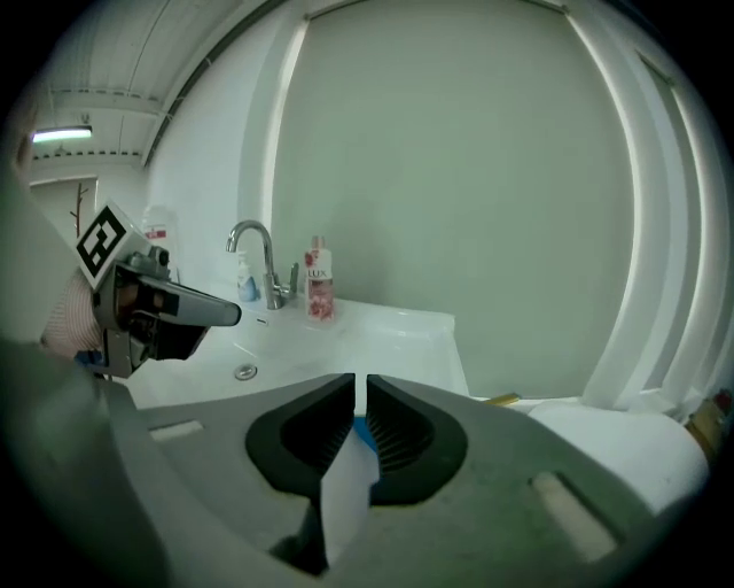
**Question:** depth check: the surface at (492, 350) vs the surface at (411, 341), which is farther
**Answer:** The surface at (492, 350).

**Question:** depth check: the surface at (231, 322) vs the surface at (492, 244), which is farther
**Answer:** The surface at (492, 244).

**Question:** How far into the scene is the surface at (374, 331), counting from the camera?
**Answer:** 43.8 centimeters.

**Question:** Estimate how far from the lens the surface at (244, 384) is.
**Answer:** 37.6 centimeters.

